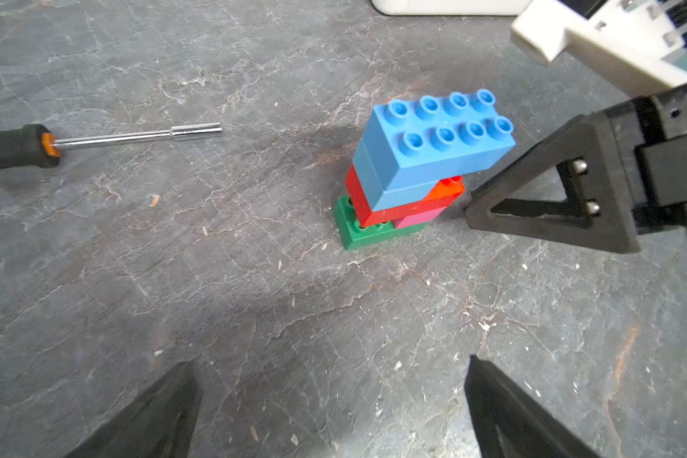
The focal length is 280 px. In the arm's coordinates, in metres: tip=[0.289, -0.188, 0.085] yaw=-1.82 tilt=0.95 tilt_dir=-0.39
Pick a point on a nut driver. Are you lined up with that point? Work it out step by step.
Nut driver: pixel (13, 149)
Spot straight below the gripper: (304, 379)
Error right in the image: about -0.171 m
Error up in the image: about 0.109 m
Image right, in the arm's axes = (cos(yaw), sin(yaw)) = (cos(-1.82), sin(-1.82)) = (-0.247, -0.969)
Image up, in the arm's axes = (-sin(yaw), cos(yaw)) = (0.969, -0.247)
Move = error right * image right + error up * image up = -0.171 * (-0.247, -0.969) + 0.109 * (0.969, -0.247) = (0.148, 0.139) m
Target = tip + move = (0.289, -0.188) + (0.148, 0.139) = (0.437, -0.049) m
Distance to move = sqrt(0.148^2 + 0.139^2) = 0.203 m
Lined up (within 0.02 m)? 0.203 >= 0.02, so no
